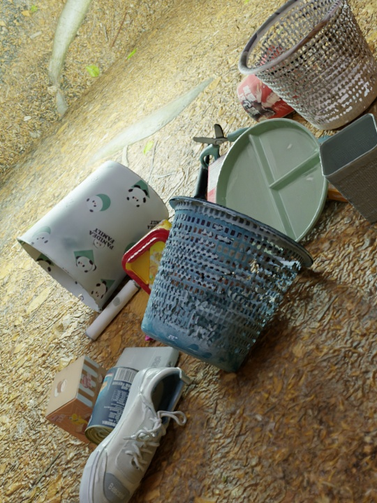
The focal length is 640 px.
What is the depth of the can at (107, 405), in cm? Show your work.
Edges: (123, 366), (95, 444)
True size parallel to the image plane: about 12.8 cm
Size in pixels = sqrt((123 - 95)^2 + (444 - 366)^2) = 83 px
Depth = focal length * true size / size in pixels = 640 * 12.8 / 83 = 98.7 cm
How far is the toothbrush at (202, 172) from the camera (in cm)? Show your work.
Edges: (209, 145), (202, 199)
True size parallel to the image plane: about 12.1 cm
Size in pixels = sqrt((209 - 202)^2 + (199 - 145)^2) = 54 px
Depth = focal length * true size / size in pixels = 640 * 12.1 / 54 = 143.4 cm
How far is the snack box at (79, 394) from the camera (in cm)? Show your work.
Edges: (87, 356), (69, 433)
True size parallel to the image plane: about 13.1 cm
Size in pixels = sqrt((87 - 69)^2 + (433 - 356)^2) = 79 px
Depth = focal length * true size / size in pixels = 640 * 13.1 / 79 = 106.1 cm
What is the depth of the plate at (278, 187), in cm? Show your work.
Edges: (291, 119), (291, 239)
True size parallel to the image plane: about 19.6 cm
Size in pixels = 239 - 119 = 120 px
Depth = focal length * true size / size in pixels = 640 * 19.6 / 120 = 104.5 cm
